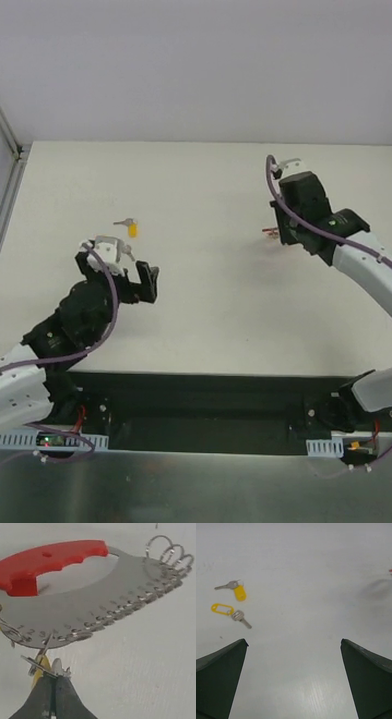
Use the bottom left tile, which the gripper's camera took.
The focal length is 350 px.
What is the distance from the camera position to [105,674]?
0.335 metres

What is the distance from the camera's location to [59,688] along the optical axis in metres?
0.122

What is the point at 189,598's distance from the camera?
0.358m

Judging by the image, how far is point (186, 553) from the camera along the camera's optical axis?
358mm

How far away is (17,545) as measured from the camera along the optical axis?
312mm

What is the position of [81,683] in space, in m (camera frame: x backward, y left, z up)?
(-0.329, 0.016, -0.060)

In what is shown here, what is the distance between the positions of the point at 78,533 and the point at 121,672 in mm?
138

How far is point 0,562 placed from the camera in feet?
0.982

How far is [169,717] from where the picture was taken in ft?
1.158

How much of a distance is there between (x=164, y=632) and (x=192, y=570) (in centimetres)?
6.8

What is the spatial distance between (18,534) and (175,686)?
21.1 centimetres

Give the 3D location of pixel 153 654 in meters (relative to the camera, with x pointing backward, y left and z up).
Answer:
(-0.349, -0.054, -0.034)

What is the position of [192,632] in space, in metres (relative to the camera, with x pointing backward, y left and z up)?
(-0.360, -0.093, -0.012)

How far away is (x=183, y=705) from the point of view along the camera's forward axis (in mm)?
357

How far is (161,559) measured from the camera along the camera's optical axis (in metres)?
0.351
